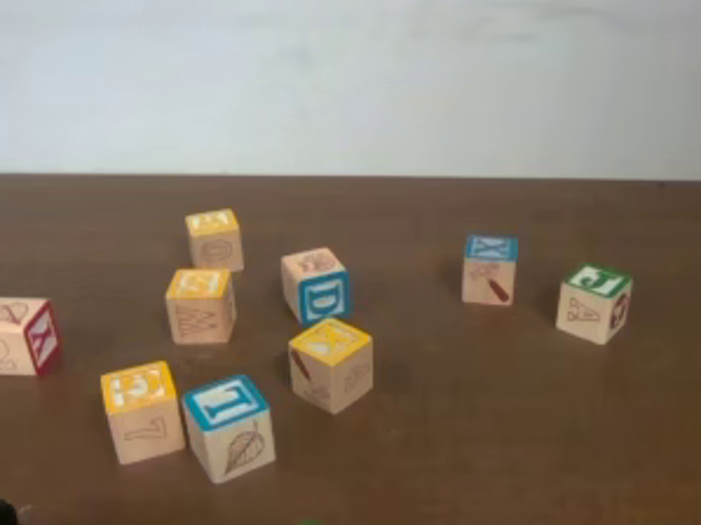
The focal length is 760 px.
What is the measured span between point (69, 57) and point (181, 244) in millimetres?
188

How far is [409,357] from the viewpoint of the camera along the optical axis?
0.410m

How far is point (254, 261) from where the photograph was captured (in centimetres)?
50.8

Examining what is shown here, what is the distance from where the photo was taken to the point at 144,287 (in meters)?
0.486

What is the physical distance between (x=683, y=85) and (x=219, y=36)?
35.6cm

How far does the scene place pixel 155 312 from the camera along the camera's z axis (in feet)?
1.501

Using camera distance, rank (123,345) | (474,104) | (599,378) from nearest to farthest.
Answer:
(599,378) < (123,345) < (474,104)

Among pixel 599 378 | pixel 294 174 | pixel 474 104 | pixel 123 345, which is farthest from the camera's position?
pixel 294 174

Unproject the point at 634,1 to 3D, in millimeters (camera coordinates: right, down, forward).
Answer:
(208, -191, 543)

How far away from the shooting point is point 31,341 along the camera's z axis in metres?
0.401

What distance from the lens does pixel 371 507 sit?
1.049ft

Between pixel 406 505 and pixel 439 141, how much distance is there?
13.86 inches

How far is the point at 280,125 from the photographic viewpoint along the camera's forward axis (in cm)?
61.1

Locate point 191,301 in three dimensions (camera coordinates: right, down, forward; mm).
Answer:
(-85, 21, 415)

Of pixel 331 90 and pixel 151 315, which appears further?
pixel 331 90

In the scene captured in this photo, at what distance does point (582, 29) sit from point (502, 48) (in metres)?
0.060

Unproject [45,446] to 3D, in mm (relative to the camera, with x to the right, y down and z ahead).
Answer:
(-141, 86, 361)

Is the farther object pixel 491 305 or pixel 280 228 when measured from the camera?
pixel 280 228

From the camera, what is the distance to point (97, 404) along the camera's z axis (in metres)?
0.387

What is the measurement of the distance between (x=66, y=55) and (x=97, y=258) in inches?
7.11

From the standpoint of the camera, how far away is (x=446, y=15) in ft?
1.832

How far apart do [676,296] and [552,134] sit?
0.624 ft

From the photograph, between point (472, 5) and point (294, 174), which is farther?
point (294, 174)
